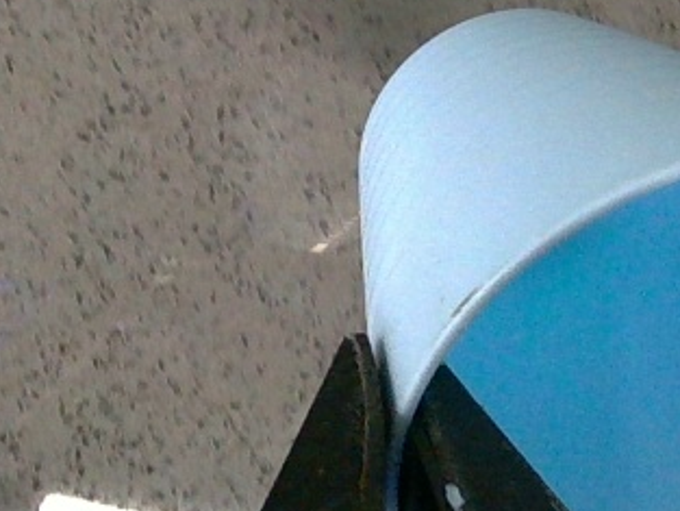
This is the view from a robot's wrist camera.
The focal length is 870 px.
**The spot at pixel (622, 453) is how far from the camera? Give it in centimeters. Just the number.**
14.4

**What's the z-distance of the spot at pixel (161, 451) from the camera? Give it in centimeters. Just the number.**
23.1

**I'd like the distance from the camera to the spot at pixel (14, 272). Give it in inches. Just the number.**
8.4

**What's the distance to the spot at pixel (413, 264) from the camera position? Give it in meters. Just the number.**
0.100

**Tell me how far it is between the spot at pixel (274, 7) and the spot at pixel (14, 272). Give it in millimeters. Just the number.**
93

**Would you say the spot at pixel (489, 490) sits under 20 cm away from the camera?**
Yes

